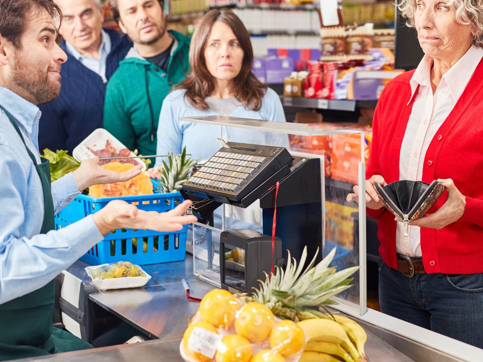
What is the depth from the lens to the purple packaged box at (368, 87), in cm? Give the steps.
Edges: (366, 70), (366, 100)
Actual span parallel to the image plane ≈ 17.9 cm
Apparent span = 100 - 70 = 30 px
Focal length ≈ 680 px
Depth = focal length * actual span / apparent span = 680 * 17.9 / 30 = 405.7 cm
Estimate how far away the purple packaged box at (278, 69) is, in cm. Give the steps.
Edges: (265, 67), (295, 67)
Actual span parallel to the image plane ≈ 27.2 cm
Apparent span = 295 - 265 = 30 px
Depth = focal length * actual span / apparent span = 680 * 27.2 / 30 = 616.5 cm
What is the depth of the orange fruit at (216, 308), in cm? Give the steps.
Edges: (200, 302), (234, 319)
Actual span parallel to the image plane ≈ 8.3 cm
Apparent span = sqrt((234 - 200)^2 + (319 - 302)^2) = 38 px
Depth = focal length * actual span / apparent span = 680 * 8.3 / 38 = 148.5 cm
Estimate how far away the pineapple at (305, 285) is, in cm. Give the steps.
Edges: (237, 295), (359, 267)
Actual span parallel to the image plane ≈ 29.6 cm
Apparent span = sqrt((359 - 237)^2 + (295 - 267)^2) = 125 px
Depth = focal length * actual span / apparent span = 680 * 29.6 / 125 = 161.0 cm
